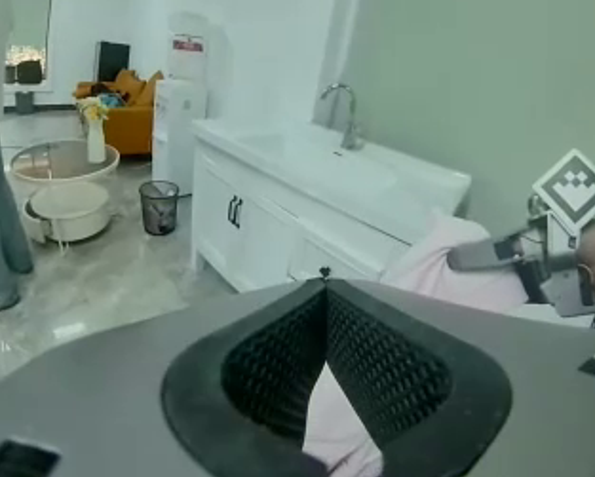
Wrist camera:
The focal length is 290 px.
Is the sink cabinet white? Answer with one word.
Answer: Yes
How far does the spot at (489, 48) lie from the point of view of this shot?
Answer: around 802 millimeters
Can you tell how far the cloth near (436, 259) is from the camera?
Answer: around 334 millimeters
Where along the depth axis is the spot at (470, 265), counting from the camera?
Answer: around 299 millimeters
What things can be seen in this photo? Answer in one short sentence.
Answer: There is a white cabinet with a sink and faucet, a waste bin, round tables, a vase of flowers, an orange sofa, pale pink cloth and parts of a gripper.
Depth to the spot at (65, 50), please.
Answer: around 2984 millimeters
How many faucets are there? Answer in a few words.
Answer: One faucet.
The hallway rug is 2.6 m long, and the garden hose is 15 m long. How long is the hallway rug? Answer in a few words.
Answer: 2.6 m
